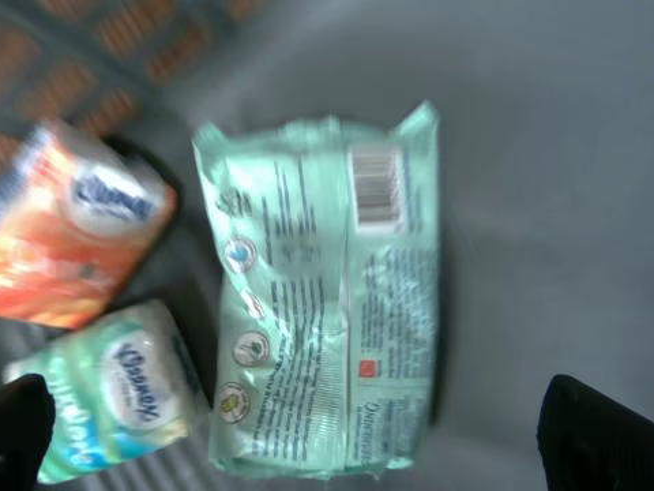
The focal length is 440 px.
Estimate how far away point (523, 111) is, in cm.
14.6
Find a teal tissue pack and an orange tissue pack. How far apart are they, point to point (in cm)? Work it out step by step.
Teal tissue pack: pixel (117, 389), depth ≈ 16.1 cm
Orange tissue pack: pixel (56, 224), depth ≈ 14.7 cm
Offset in the image plane ≈ 6.2 cm
Depth offset = 16.1 - 14.7 = 1.4 cm
Distance = sqrt(offset in the image plane^2 + depth offset^2) = sqrt(6.2^2 + 1.4^2) = 6.4 cm
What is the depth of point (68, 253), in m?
0.154
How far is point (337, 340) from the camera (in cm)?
13.2
